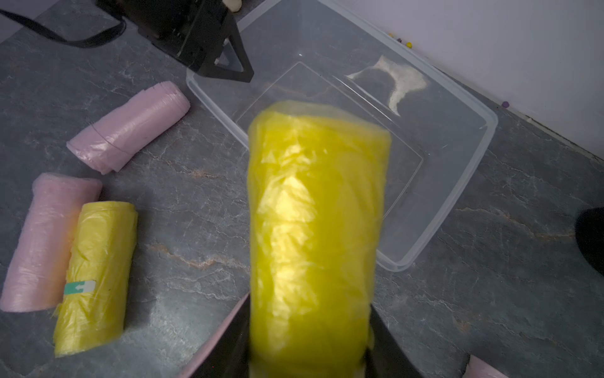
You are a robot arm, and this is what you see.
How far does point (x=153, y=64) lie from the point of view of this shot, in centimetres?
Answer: 34.6
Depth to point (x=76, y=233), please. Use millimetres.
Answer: 231
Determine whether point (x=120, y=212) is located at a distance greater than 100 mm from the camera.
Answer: yep
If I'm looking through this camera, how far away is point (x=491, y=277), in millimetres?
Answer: 268
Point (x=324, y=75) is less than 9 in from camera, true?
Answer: nope
